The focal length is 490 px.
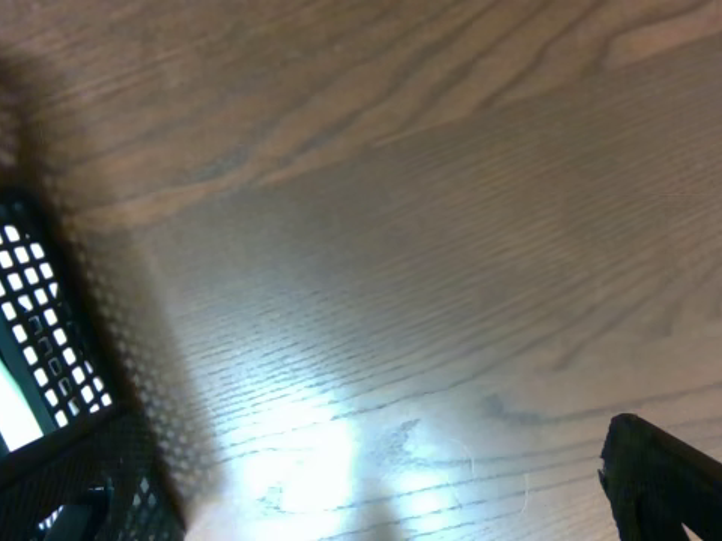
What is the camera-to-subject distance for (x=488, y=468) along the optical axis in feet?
1.12

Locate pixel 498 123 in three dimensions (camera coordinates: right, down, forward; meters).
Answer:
(0.084, -0.089, 0.295)

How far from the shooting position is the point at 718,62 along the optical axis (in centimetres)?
28.9

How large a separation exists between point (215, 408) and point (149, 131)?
181 mm

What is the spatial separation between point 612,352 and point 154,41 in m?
0.35

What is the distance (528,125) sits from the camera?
0.967 ft

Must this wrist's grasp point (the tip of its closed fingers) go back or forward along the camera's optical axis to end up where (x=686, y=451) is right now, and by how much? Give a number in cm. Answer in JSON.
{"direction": "back", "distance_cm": 2.0}

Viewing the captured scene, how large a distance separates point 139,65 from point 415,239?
0.19 m

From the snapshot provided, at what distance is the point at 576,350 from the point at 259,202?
23.0 centimetres

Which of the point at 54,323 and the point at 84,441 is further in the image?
the point at 54,323

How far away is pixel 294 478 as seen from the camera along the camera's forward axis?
0.34m

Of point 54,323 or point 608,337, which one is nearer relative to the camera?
point 54,323

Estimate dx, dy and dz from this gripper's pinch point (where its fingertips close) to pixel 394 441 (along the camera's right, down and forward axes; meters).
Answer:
(0.021, 0.083, 0.242)

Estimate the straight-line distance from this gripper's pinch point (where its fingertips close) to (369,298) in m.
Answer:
0.22

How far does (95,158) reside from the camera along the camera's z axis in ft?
0.96

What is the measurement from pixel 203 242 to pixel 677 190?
302 mm

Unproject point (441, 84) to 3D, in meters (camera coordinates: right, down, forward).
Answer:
(0.048, -0.111, 0.289)

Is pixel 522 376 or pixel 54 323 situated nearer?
pixel 54 323

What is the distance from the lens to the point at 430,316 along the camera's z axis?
31.9 cm

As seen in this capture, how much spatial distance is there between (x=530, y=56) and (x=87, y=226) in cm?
28.7

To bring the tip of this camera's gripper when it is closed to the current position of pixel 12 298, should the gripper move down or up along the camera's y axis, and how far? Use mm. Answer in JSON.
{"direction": "up", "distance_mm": 21}

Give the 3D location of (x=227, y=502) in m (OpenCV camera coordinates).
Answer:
(-0.093, 0.163, 0.344)

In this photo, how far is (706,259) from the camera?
31.4 cm

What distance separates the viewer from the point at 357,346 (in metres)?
0.32

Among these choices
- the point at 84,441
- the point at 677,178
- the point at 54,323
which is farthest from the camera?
the point at 677,178

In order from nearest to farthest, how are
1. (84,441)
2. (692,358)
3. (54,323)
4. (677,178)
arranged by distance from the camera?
1. (84,441)
2. (54,323)
3. (677,178)
4. (692,358)

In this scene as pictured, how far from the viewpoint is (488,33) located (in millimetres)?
284
